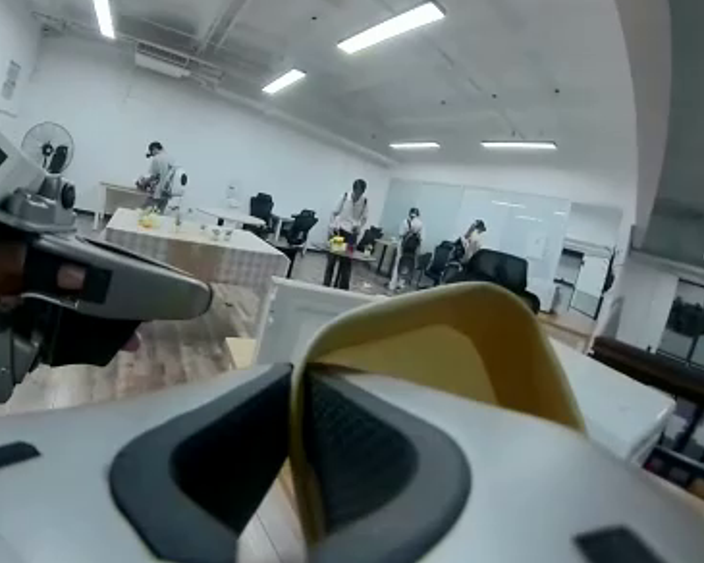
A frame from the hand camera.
**Of the container near [446, 340] and point [270, 322], is the latter farther from the camera? Write 1 for yes and 0 for no.**
1

**Of point [280, 41] and point [548, 182], is the latter farther from the camera? Write 1 for yes and 0 for no.**
1

**Of point [406, 51] and point [216, 103], is the latter farther from the camera? Write 1 for yes and 0 for no.**
1

**distance from camera to point [112, 91]? Give it in meters. Tell me briefly.**
Close to 3.03 m.

**How much distance separates the camera from point [425, 37]? Give it in meters. Answer in a sentence.**
The camera is 2.80 m from point [425, 37].

**Estimate how far the container near [446, 340] lies from point [112, 91] in the physical scene. Give it in meters. Answer in a sentence.**
It comes to 5.63 m.

